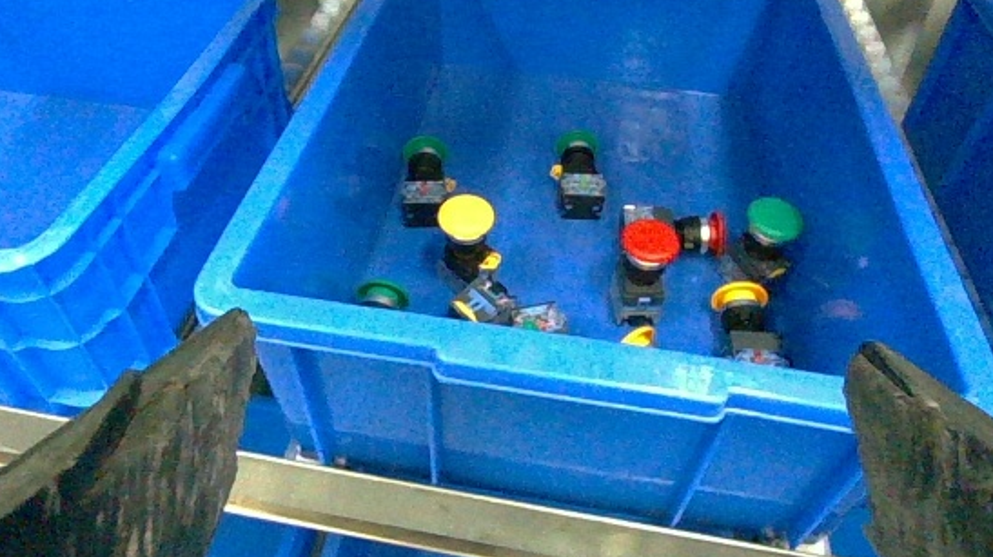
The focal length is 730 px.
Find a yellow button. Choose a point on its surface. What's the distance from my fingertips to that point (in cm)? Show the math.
Where the fingertips would meet: pixel (547, 338), depth ≈ 10.2 cm
Yellow button: pixel (465, 214), depth ≈ 53.6 cm
Forward = object depth - fingertip depth = 53.6 - 10.2 = 43.4 cm
Right of the fingertips ≈ -2.2 cm
Down from the fingertips ≈ 0.0 cm
Distance = √(forward² + right² + down²) = √(43.4² + (-2.2)² + 0.0²) = 43.5 cm
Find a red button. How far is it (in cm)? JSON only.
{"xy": [647, 242], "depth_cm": 51.9}
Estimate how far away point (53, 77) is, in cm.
67.9
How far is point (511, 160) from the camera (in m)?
0.65
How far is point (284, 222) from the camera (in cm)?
39.4
